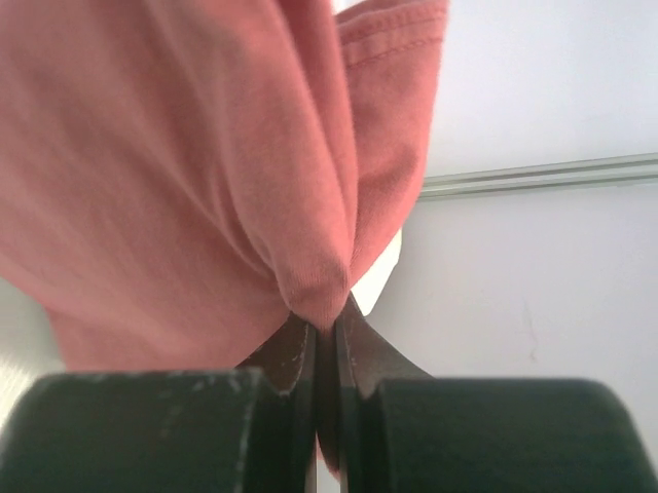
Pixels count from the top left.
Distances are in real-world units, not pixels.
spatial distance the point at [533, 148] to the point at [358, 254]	57.5 cm
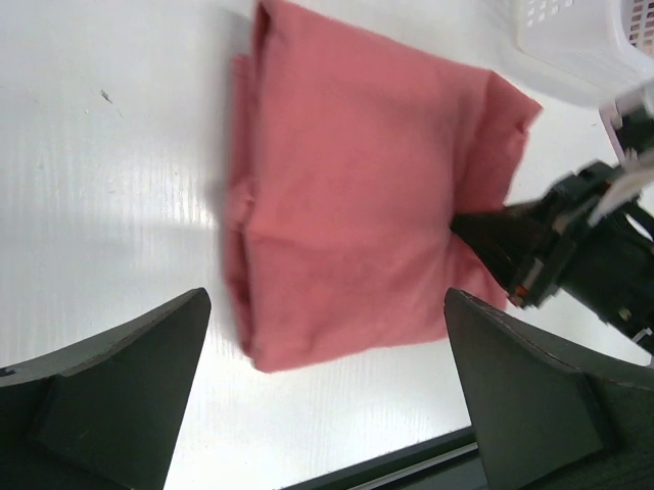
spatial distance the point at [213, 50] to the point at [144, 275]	14.2 cm
